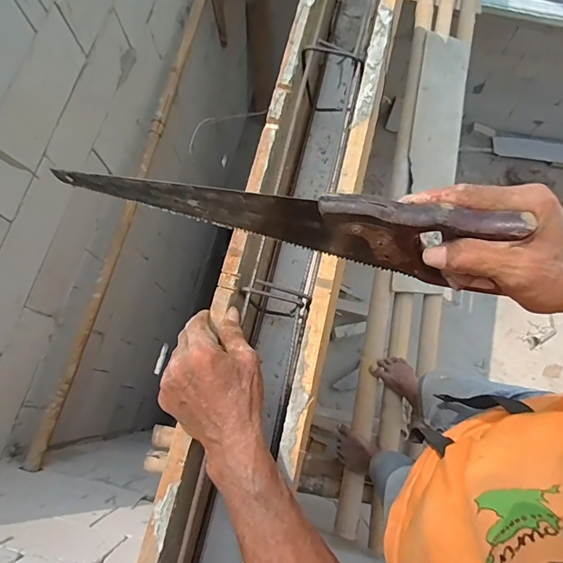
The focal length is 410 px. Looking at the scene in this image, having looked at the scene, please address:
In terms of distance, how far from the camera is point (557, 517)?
27.2 centimetres

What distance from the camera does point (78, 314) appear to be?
5.304ft

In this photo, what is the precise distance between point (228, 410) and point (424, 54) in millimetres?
1671

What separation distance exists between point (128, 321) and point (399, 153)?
1.728 m

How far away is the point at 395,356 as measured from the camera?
1323 millimetres

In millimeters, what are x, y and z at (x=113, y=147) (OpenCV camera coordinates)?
(-683, -542, 1679)

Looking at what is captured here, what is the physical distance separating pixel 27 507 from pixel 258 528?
1053 millimetres

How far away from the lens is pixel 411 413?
1.278 metres

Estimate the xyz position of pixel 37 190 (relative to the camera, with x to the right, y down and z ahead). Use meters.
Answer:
(-0.767, -0.287, 1.300)

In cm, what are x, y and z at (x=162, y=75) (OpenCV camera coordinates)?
(-55.9, -96.3, 193.8)

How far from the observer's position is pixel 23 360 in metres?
1.508

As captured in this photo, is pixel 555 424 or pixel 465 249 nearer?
pixel 465 249

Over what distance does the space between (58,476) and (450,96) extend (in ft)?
6.414

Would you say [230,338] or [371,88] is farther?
[371,88]

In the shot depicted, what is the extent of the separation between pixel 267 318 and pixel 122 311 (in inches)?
80.80

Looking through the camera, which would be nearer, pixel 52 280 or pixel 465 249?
pixel 465 249

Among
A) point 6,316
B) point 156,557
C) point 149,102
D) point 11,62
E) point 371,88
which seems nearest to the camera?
point 156,557

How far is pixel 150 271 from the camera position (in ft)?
8.130

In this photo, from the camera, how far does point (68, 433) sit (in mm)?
2031

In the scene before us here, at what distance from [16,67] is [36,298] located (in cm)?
76.3

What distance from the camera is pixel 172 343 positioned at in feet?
9.186

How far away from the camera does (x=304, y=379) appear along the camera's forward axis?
38.1cm

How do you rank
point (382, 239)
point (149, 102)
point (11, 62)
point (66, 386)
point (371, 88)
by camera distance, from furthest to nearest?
point (149, 102)
point (66, 386)
point (11, 62)
point (371, 88)
point (382, 239)
